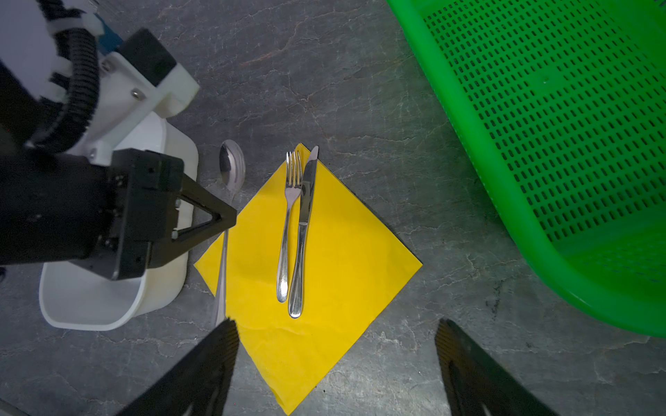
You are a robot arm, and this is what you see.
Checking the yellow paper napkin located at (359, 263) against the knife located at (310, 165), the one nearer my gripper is the yellow paper napkin.
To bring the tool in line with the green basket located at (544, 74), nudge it right.
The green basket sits twenty-four centimetres from the camera.
